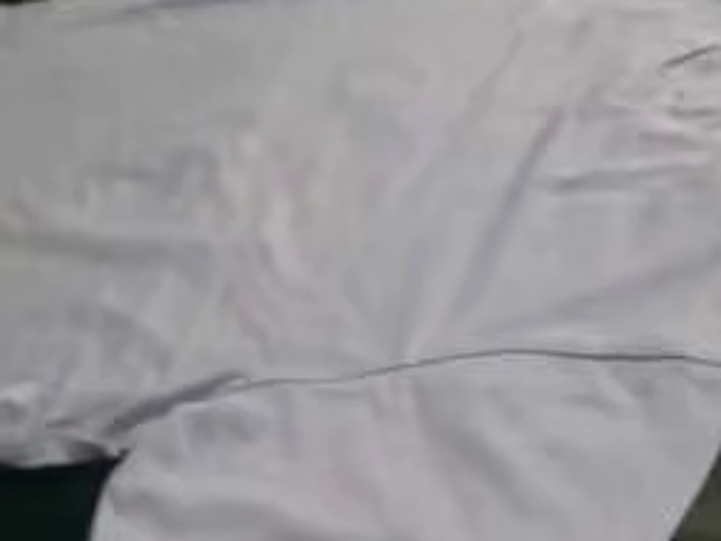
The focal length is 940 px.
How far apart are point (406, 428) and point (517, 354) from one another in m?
0.05

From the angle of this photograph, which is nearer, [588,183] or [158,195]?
[588,183]

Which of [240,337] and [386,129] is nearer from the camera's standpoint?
[240,337]

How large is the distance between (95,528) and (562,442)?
6.09 inches

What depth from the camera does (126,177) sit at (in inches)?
19.85

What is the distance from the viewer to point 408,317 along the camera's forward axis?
0.36m

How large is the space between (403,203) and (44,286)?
6.33 inches

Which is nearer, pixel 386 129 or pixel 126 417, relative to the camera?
pixel 126 417

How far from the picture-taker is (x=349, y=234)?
1.362 feet

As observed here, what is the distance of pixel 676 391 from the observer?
294mm

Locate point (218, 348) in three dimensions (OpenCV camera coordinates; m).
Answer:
(-0.052, 0.031, 0.375)

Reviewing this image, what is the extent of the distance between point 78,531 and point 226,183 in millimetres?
197

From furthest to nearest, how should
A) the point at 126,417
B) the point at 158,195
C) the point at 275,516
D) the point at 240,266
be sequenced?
the point at 158,195, the point at 240,266, the point at 126,417, the point at 275,516

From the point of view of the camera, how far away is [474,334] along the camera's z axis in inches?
13.45

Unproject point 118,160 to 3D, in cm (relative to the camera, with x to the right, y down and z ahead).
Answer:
(-12.0, -5.4, 52.4)

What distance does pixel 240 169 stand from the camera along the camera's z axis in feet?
1.57

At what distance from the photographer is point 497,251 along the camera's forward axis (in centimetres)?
38.0

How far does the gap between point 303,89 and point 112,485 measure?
26.1cm

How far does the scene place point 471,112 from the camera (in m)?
0.46

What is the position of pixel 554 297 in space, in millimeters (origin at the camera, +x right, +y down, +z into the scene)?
(72, 10, 346)

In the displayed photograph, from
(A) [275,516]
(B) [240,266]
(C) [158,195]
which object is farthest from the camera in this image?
(C) [158,195]

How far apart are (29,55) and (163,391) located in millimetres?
377

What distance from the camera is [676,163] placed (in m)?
0.40
